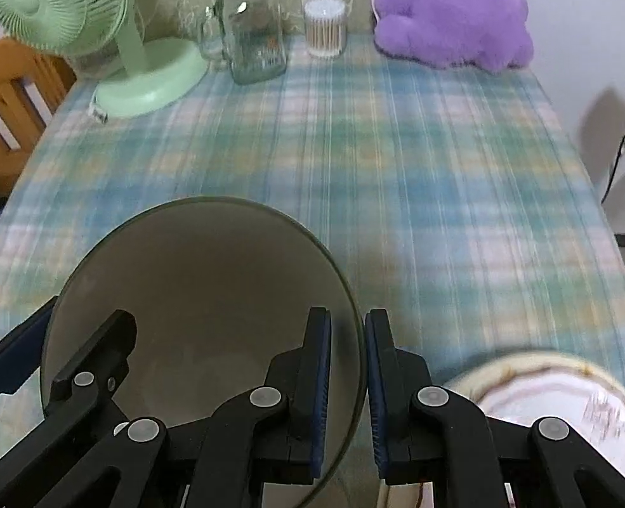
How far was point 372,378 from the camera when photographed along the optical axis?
9.4 centimetres

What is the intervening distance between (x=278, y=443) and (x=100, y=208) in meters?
0.367

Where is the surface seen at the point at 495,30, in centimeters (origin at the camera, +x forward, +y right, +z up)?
(39.2, 22.7, 27.8)

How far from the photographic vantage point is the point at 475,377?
22.7 cm

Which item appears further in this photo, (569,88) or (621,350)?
(569,88)

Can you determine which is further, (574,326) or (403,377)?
(574,326)

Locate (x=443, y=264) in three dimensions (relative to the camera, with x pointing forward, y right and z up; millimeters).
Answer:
(311, 108, -10)

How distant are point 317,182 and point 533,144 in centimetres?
24.9

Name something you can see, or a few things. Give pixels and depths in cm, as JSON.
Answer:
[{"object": "patterned plate", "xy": [620, 397], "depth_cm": 19.3}]

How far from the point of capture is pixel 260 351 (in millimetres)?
164

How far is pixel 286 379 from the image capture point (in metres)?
0.091

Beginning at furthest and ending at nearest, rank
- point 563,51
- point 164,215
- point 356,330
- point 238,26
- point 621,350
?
1. point 563,51
2. point 238,26
3. point 621,350
4. point 164,215
5. point 356,330

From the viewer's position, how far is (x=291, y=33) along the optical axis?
500mm

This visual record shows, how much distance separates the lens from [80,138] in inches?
16.49

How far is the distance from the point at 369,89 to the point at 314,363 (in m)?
0.405

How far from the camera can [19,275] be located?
12.79 inches

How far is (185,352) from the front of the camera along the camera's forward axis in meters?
0.167

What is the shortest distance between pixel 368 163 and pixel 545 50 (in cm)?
41.7
